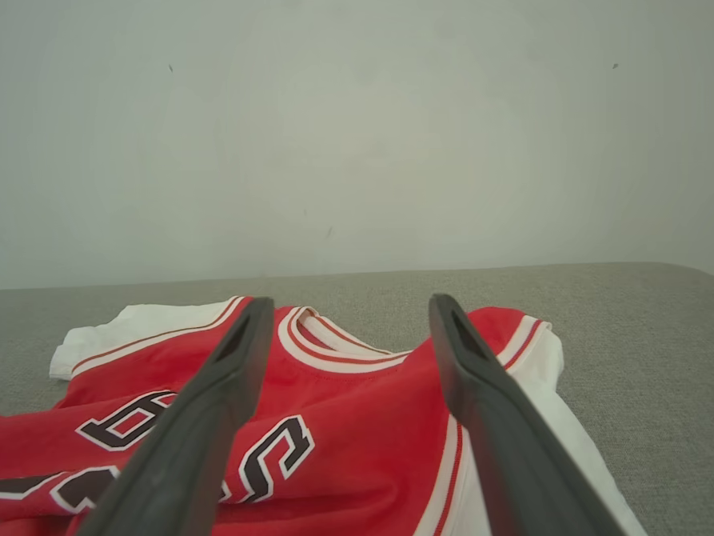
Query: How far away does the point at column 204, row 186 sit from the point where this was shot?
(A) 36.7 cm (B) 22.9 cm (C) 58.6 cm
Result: C
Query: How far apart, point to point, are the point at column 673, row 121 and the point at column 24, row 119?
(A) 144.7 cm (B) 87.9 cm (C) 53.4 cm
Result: B
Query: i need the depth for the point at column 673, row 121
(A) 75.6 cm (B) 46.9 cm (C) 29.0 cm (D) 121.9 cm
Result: B
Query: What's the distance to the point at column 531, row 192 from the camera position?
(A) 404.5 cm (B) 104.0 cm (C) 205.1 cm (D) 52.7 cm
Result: D
